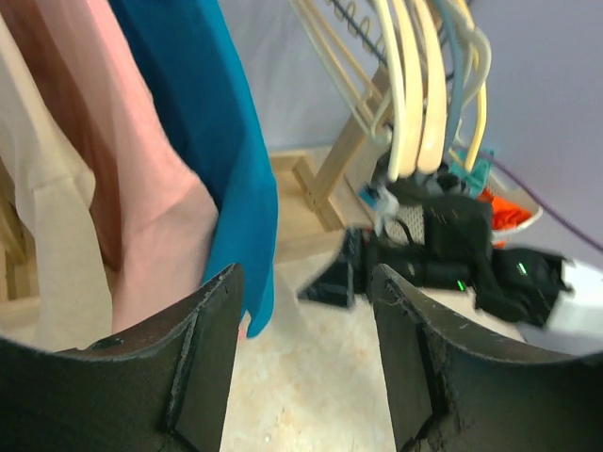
Of the spot at [399, 123] and the spot at [89, 228], the camera is closer to the spot at [89, 228].
In the real scene, the spot at [362, 232] and the spot at [296, 95] are separated by 19.9in, point to point.
The spot at [50, 138] is more remote from the camera than the spot at [193, 372] by 3.8in.
In camera coordinates, the spot at [227, 385] has a depth of 4.8in.
Of the spot at [362, 232] and the spot at [296, 95], the one farther from the camera is the spot at [296, 95].
The estimated distance from the spot at [193, 372] to the spot at [50, 138] is 6.4in.
